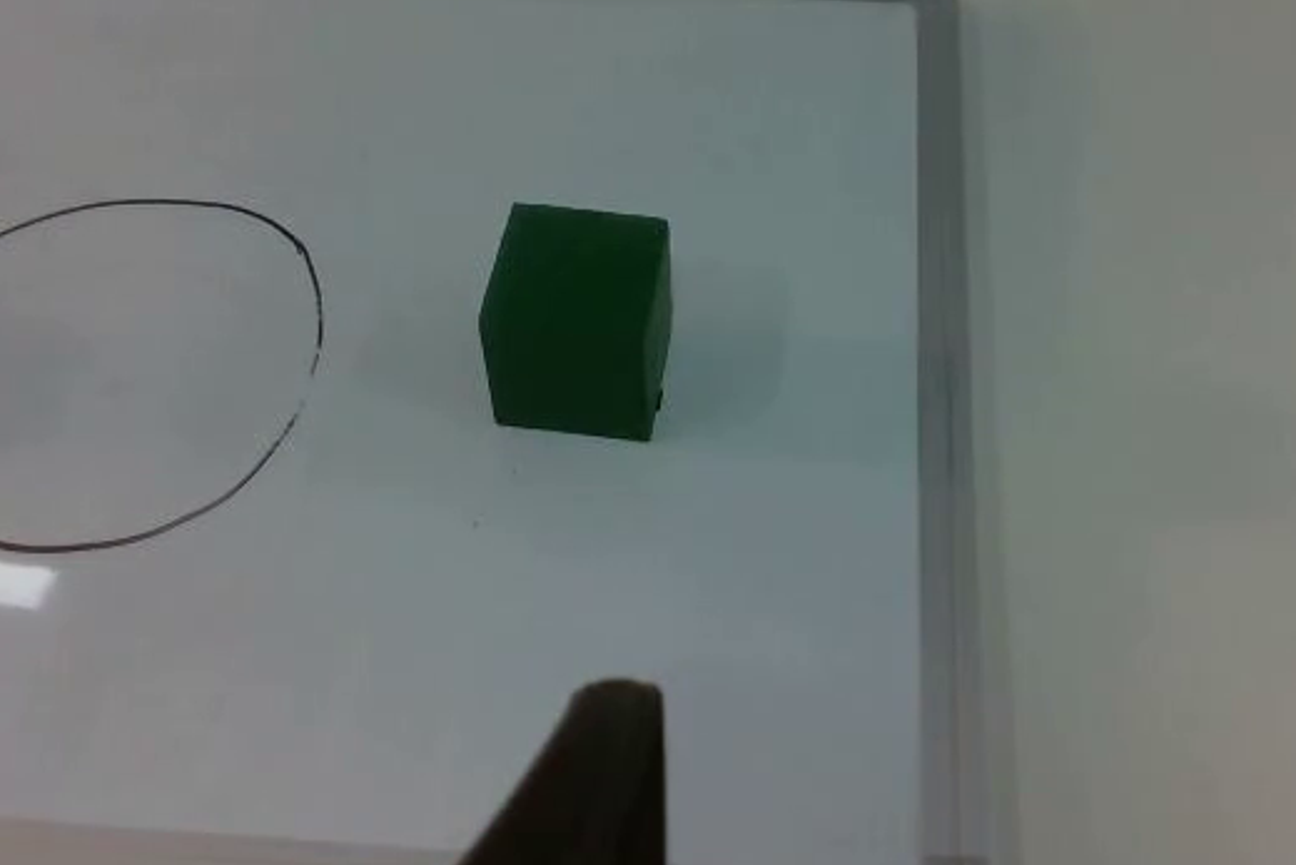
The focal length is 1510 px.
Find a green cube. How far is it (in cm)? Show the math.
Pixel: (574, 320)
Edges: (563, 429), (587, 211)
Apparent size = √((587 − 563)² + (429 − 211)²) = 219 px
Physical size ≈ 6.7 cm
Depth = focal length × physical size ÷ apparent size = 1510 × 6.7 ÷ 219 = 46.2 cm
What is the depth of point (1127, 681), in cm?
42.0
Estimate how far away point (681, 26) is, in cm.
60.3
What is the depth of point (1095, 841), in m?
0.391
